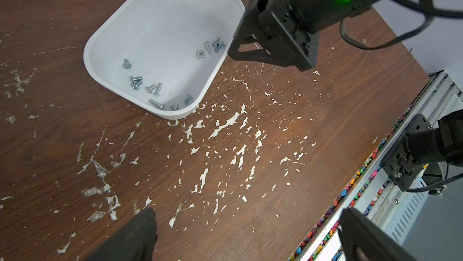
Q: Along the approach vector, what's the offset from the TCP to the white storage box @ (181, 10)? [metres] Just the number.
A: 0.356
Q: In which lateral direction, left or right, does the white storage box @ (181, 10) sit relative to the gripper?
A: left
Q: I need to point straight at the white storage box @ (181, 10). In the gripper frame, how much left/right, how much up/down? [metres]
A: left: 0.126 / up: 0.081
